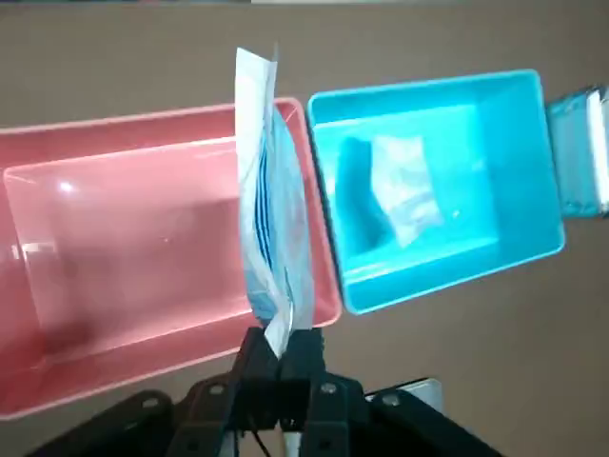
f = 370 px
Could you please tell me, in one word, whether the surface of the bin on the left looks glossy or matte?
Glossy

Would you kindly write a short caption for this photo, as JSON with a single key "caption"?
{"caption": "A black gripper holds a folded white and light-blue item above a pink bin and a blue bin."}

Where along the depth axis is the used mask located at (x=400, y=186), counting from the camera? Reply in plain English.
It's 492 millimetres away.

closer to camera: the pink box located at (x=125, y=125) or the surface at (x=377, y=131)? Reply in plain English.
It looks like the pink box located at (x=125, y=125) is nearer.

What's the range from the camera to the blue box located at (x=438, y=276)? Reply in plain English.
I'd say 470 millimetres.

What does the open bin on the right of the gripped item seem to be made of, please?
Shiny plastic

